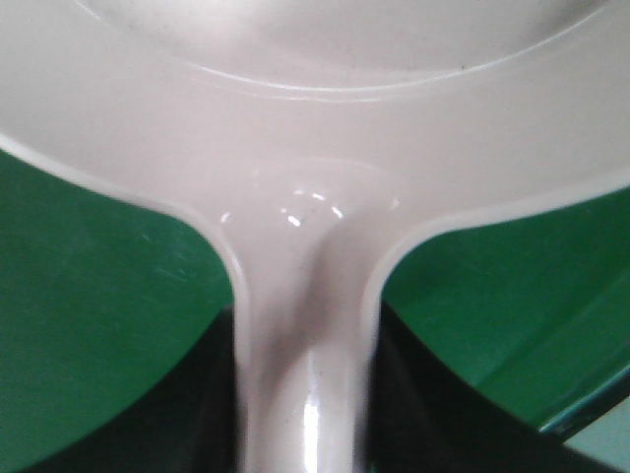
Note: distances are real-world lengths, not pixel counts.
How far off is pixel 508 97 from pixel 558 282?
10.9cm

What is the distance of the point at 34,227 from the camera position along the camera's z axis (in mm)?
208

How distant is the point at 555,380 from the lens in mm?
214

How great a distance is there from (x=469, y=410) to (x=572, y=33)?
87mm

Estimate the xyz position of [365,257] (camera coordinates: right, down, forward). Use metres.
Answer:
(0.014, 0.009, 0.107)

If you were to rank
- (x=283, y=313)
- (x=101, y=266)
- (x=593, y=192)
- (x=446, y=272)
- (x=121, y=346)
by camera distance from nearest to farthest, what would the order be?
(x=283, y=313), (x=593, y=192), (x=446, y=272), (x=101, y=266), (x=121, y=346)

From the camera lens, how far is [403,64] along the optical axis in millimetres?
117

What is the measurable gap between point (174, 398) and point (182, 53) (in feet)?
0.263

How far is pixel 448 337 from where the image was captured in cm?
21.0

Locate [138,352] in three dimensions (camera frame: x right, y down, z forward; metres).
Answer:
(-0.079, 0.067, 0.238)

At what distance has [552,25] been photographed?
10.9 centimetres

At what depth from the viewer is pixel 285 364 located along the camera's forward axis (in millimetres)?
87

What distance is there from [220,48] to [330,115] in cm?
3.1

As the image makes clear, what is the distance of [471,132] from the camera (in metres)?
0.114

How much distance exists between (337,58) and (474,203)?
0.048m

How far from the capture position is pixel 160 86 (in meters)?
0.118

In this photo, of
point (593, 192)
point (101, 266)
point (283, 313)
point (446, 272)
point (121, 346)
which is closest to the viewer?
point (283, 313)

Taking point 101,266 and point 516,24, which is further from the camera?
point 101,266

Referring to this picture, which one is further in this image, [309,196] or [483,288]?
[483,288]

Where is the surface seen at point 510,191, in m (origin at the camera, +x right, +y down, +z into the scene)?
(0.051, -0.006, 0.119)

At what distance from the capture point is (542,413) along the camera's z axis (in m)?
0.225

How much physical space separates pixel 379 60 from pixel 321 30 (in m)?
0.016

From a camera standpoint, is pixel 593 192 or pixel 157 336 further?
pixel 157 336
